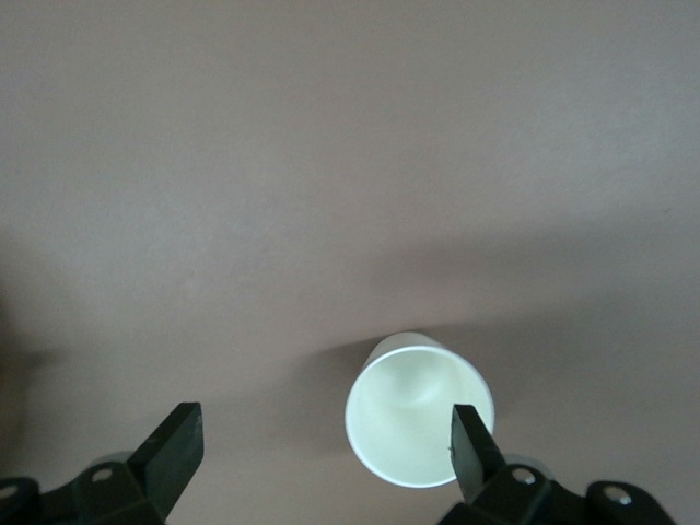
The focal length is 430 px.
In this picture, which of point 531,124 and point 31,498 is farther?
point 531,124

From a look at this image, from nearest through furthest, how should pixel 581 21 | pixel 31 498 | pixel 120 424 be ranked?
1. pixel 31 498
2. pixel 581 21
3. pixel 120 424

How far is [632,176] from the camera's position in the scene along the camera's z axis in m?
0.295

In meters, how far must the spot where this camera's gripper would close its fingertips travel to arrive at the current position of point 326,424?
0.155

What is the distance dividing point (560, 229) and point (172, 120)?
0.933 ft

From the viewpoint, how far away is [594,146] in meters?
0.294

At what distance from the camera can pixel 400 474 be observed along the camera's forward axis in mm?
230

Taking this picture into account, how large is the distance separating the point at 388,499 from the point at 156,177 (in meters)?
0.289

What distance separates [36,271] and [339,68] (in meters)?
0.262

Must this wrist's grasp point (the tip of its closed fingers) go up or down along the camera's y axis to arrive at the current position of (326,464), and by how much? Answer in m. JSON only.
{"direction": "down", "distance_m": 0.083}

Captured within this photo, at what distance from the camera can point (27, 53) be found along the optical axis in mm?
295

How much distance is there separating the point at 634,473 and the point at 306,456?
24.2 cm

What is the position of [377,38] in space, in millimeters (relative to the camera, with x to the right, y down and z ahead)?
(17, -158, 291)

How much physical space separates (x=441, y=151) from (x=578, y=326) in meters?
0.159

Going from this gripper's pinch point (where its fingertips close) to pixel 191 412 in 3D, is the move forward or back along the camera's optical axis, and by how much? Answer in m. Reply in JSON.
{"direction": "back", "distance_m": 0.022}

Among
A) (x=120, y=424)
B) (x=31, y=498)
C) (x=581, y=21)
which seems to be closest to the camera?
(x=31, y=498)

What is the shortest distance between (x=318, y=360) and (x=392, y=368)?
0.053m

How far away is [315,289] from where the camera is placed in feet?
0.995

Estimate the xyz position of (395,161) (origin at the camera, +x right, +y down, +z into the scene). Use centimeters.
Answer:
(2.9, -7.4, 29.7)

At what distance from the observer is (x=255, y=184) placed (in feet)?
0.980

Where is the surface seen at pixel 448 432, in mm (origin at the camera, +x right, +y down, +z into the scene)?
(60, 104, 266)

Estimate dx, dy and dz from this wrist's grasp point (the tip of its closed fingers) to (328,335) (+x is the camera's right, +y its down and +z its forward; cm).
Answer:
(-0.8, -1.3, 14.1)

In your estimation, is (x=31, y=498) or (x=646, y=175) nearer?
(x=31, y=498)

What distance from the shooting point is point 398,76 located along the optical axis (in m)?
0.293

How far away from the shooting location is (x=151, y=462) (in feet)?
0.378

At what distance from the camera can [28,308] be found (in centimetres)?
30.7

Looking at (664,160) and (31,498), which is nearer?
(31,498)
